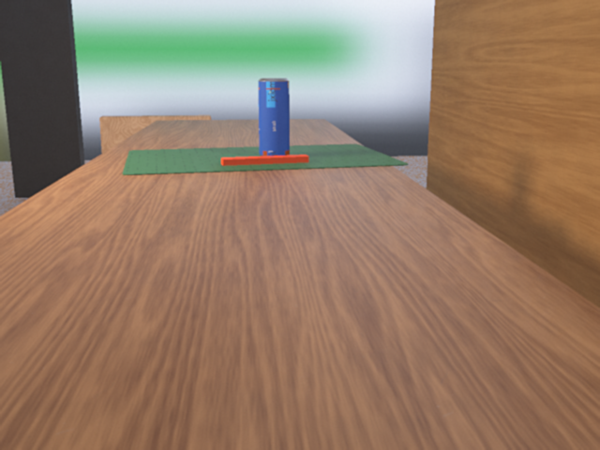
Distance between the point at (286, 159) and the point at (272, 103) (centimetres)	10 cm
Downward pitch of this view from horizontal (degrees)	14°
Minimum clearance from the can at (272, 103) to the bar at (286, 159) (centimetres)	3 cm
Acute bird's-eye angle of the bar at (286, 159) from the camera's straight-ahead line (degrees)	76°
